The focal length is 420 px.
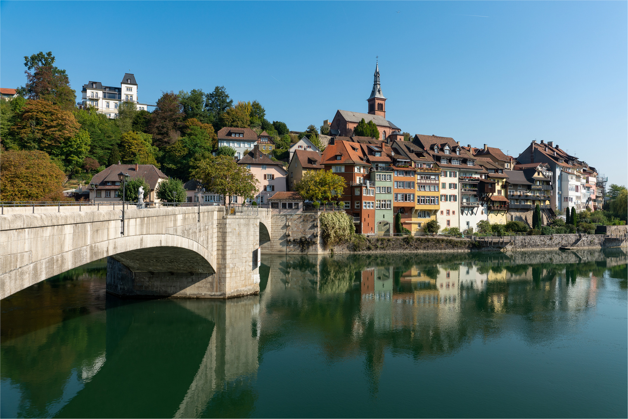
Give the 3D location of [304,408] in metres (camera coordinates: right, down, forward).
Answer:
(-0.36, 7.58, 15.98)

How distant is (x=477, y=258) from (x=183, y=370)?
153ft

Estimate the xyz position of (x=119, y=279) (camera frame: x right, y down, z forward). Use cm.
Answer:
(-1385, 498, 2978)

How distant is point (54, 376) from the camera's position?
1822 cm

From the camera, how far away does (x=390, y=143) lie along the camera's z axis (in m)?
79.4

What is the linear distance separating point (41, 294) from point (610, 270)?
5972cm

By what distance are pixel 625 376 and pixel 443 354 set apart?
26.8ft

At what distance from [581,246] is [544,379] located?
62.5 meters

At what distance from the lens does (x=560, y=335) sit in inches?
979

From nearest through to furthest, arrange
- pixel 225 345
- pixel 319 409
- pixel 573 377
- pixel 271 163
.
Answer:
pixel 319 409 < pixel 573 377 < pixel 225 345 < pixel 271 163

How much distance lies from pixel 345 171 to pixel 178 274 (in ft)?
118

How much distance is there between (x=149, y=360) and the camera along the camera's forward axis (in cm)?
2089

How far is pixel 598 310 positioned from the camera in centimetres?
3127

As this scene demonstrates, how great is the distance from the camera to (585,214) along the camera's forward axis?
79875 millimetres

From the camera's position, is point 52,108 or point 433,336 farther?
point 52,108

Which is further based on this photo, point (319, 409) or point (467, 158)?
point (467, 158)

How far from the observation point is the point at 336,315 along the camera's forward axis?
28.2 meters

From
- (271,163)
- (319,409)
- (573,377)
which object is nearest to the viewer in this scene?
(319,409)

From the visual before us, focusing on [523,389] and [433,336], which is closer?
[523,389]

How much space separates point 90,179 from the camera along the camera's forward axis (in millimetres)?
60812

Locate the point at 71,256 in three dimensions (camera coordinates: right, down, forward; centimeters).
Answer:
(-792, 154, 1366)

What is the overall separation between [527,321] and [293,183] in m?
44.8

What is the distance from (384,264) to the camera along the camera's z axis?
164ft
